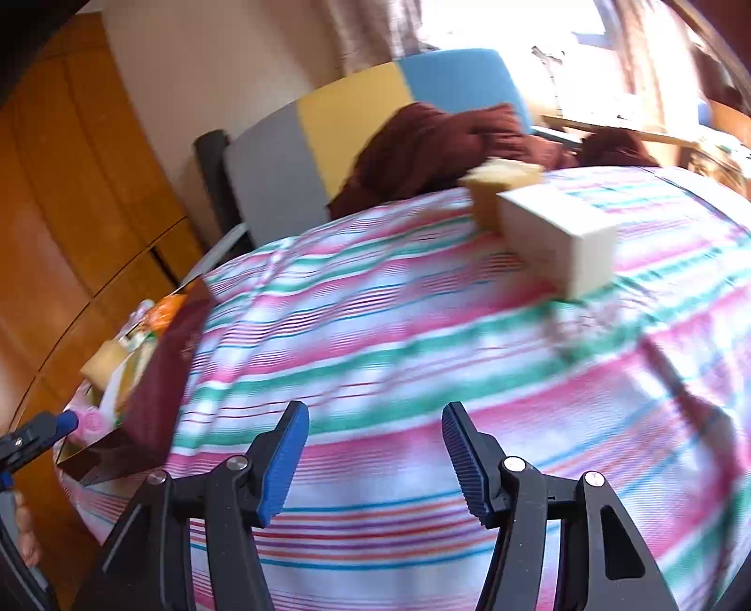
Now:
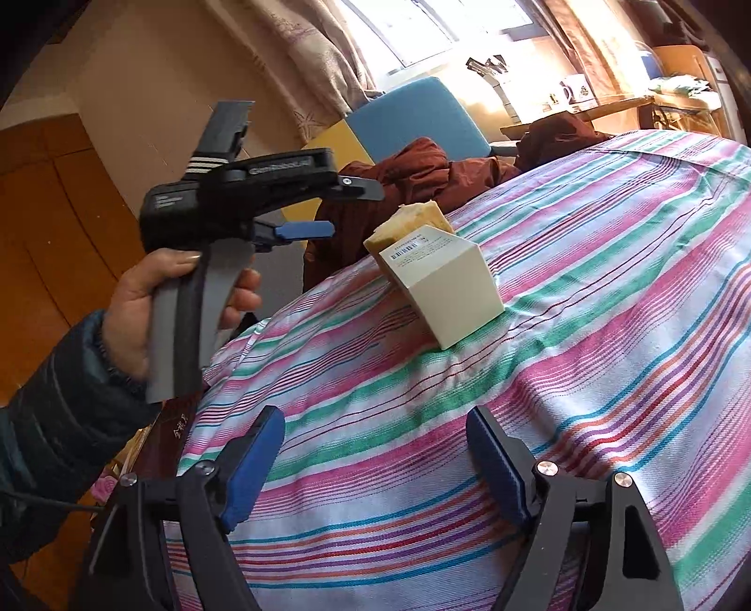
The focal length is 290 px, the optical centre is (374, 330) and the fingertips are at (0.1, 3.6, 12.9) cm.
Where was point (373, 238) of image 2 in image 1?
[479, 178]
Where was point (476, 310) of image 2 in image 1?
[599, 275]
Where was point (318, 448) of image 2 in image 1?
[461, 383]
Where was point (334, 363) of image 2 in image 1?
[429, 292]
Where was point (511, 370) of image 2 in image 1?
[636, 332]
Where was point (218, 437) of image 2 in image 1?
[258, 362]
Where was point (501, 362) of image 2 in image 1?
[627, 324]
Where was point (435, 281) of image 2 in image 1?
[593, 238]
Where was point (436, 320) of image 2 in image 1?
[578, 273]
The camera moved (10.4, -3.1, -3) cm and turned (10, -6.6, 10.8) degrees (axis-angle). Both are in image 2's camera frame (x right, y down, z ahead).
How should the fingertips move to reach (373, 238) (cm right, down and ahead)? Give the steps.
Same point in image 1: (479, 178)
Lens distortion: too large to triangulate
Depth by eye: about 27.6 cm
Right of the camera: about -0.1 cm
Down from the camera: about -9.0 cm
From the fingertips = (right, down, depth) - fingertips = (-0.1, -9.0, 27.6) - (0.1, 3.6, 12.9) = (-0.2, -12.6, 14.7) cm
Between the fingers? no
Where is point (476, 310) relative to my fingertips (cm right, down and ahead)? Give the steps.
Same point in image 1: (599, 275)
Lens distortion: too large to triangulate
Depth by eye: about 17.1 cm
Right of the camera: about 6.3 cm
Down from the camera: about -1.2 cm
From the fingertips = (right, down, depth) - fingertips = (6.3, -1.2, 17.1) - (0.1, 3.6, 12.9) = (6.2, -4.8, 4.2) cm
Between the fingers? no
